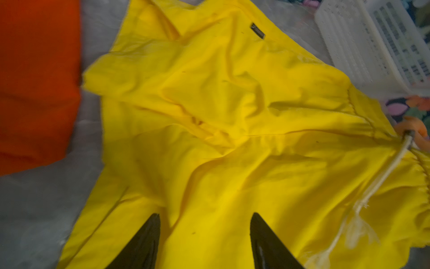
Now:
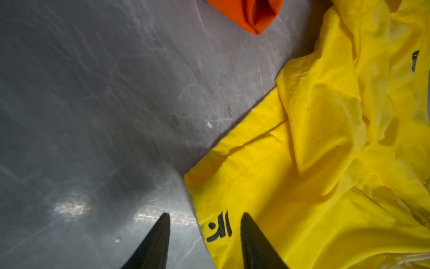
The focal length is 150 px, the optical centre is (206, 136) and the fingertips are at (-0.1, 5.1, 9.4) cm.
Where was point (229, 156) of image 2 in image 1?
[76, 255]
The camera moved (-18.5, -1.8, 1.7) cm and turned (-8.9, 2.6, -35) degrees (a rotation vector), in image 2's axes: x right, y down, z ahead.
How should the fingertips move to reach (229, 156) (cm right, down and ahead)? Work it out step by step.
In image 1: (76, 255)
Lens distortion: small
Without the rotation = (76, 255) rotated by (8.9, -2.6, 35) degrees = (34, 135)
Parallax in x = 34 - 229 = -195 px
Pixels from centre = 34 - 206 = -172 px
Depth = (focal length · move right - pixels from centre · move ahead) / parallax = (150 · (-18.5) - (-172) · 1.7) / (-195) = (-2775 - (-292.4)) / (-195) = -2482.6 / (-195) = 12.7 cm
Right of the camera = (x - centre x) · depth / focal length = (229 - 206) · 12.7 / 150 = 1.9 cm
Down from the camera = (y - centre y) · depth / focal length = (156 - 136) · 12.7 / 150 = 1.7 cm
From the fingertips = (right, down, depth) - fingertips = (1.9, 1.7, 12.7) - (-0.1, 5.1, 9.4) = (2.0, -3.4, 3.3) cm
Between the fingers? no
